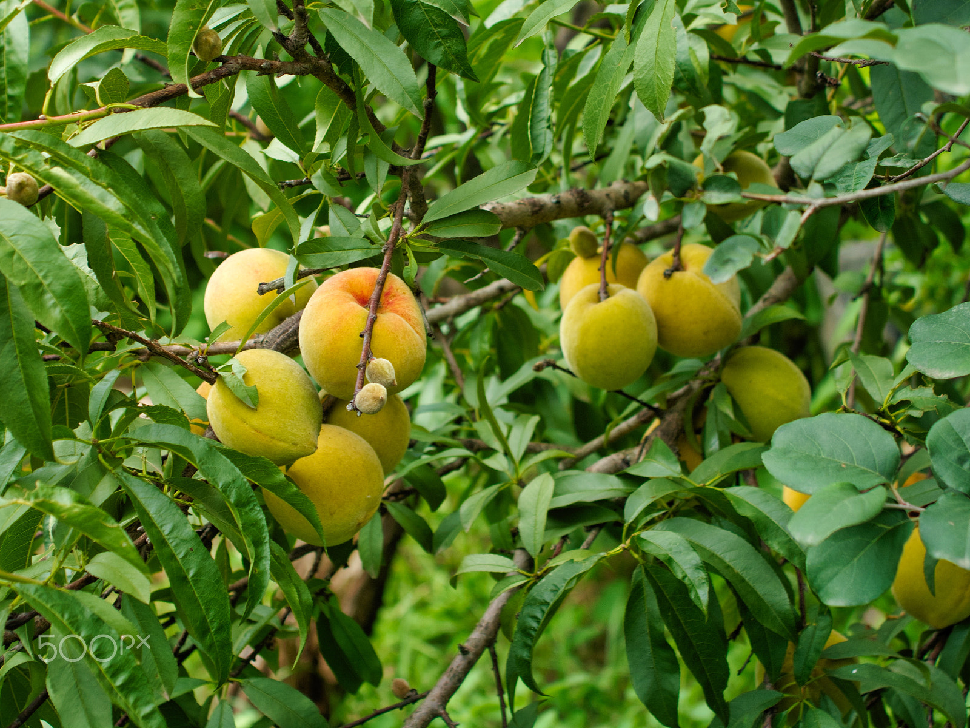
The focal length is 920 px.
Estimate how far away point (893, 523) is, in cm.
41.0
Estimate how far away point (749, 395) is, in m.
0.68
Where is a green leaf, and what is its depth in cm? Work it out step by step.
Position in the image: (187, 572)
Edges: (150, 425), (227, 676)
Span in the image = √((227 − 150)² + (676 − 425)²) = 263 px
Actual span ≈ 11.6 cm
Distance from the camera = focal length × actual span / span in the image = 920 × 11.6 / 263 = 40.6 cm
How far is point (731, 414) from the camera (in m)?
0.67
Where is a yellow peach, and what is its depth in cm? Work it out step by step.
Position in the image: (347, 327)
Edges: (300, 340), (423, 321)
Span in the image = √((423 − 300)² + (340 − 321)²) = 124 px
Actual span ≈ 6.4 cm
Distance from the camera = focal length × actual span / span in the image = 920 × 6.4 / 124 = 47.5 cm
